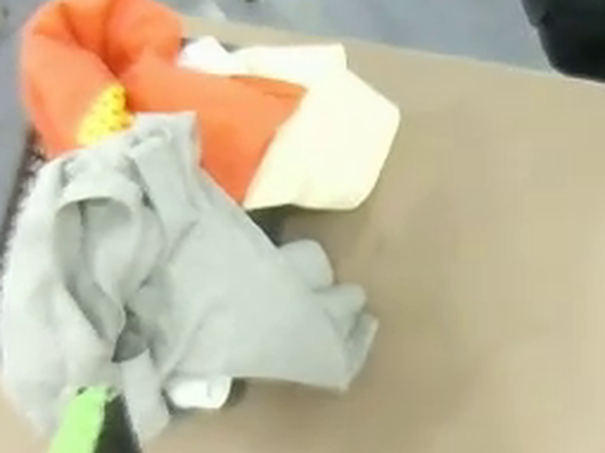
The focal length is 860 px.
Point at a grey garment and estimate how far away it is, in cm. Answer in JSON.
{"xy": [143, 285], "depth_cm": 59.5}
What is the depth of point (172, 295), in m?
0.602
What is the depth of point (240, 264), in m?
0.614
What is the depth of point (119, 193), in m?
0.535
